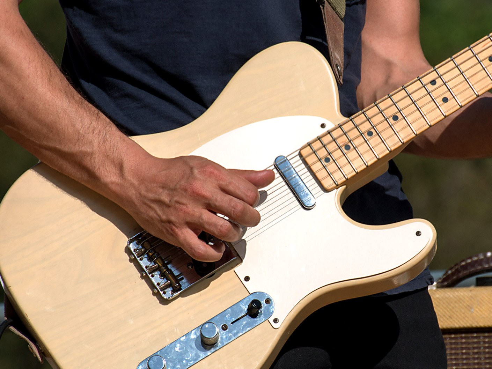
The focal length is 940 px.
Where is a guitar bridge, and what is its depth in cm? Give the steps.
Position in the image: (175, 263)
Endpoints: (131, 259), (238, 265)
Apparent size = sqrt((238 - 131)**2 + (265 - 259)**2) = 107 px
Actual size ~ 10.8 cm
Distance from the camera = focal length * actual size / apparent size = 940 * 10.8 / 107 = 94.9 cm
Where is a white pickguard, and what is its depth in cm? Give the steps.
Position in the image: (306, 230)
Endpoints: (227, 134), (354, 277)
Apparent size = sqrt((354 - 227)**2 + (277 - 134)**2) = 191 px
Actual size ~ 19.3 cm
Distance from the camera = focal length * actual size / apparent size = 940 * 19.3 / 191 = 95.0 cm
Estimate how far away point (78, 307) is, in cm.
91.8
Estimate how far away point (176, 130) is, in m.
0.985
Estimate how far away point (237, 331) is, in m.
0.918
